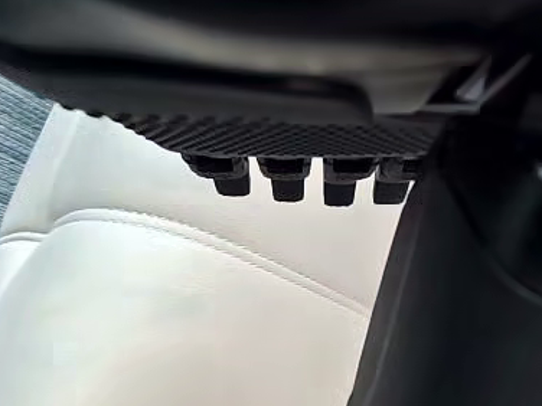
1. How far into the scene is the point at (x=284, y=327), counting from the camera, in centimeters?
31.6 cm
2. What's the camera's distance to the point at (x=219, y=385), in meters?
0.270 m
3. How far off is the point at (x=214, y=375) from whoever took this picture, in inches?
10.6 in
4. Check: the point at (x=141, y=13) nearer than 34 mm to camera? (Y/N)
N
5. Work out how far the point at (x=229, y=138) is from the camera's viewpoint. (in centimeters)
7.8 cm
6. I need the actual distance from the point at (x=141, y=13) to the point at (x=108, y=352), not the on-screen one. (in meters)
0.216 m
